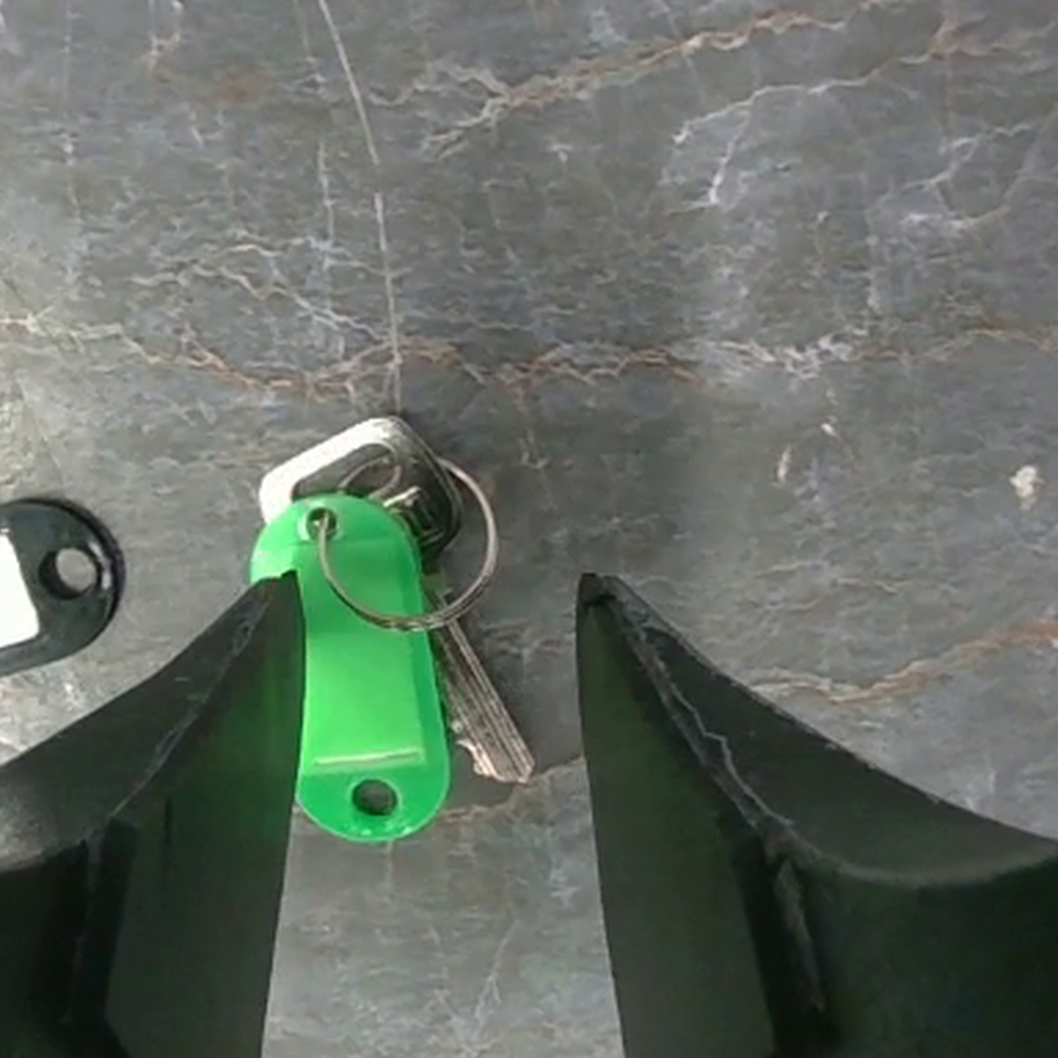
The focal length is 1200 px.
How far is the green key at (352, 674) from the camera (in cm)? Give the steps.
Real size ≈ 4.7 cm
Edges: (325, 498), (378, 838)
Size in pixels = √((378 - 325)² + (838 - 498)²) = 344 px
Distance from the camera = focal length × real size / size in pixels = 1200 × 4.7 / 344 = 16.4 cm
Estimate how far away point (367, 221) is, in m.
0.151
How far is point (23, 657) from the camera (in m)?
0.158
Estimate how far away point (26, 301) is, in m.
0.152
